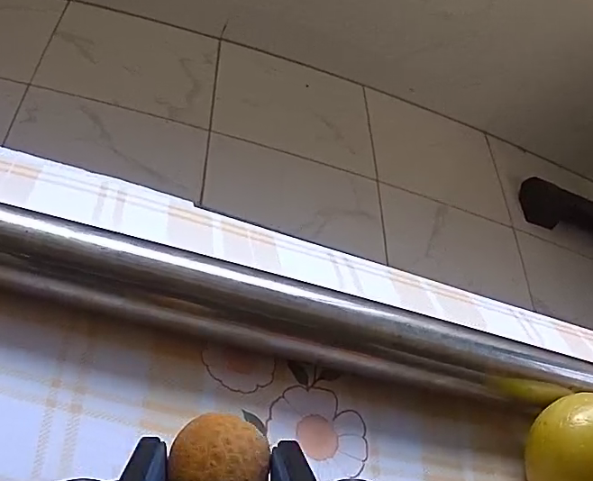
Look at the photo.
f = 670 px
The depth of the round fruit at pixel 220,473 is 13 cm.
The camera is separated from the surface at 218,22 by 122 cm.
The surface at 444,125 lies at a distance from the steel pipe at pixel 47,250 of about 125 cm.
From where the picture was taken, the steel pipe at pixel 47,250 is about 20 cm away.
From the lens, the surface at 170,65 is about 114 cm away.
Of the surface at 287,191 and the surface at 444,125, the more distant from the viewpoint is the surface at 444,125.
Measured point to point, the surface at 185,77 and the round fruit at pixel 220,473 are 108 cm apart.
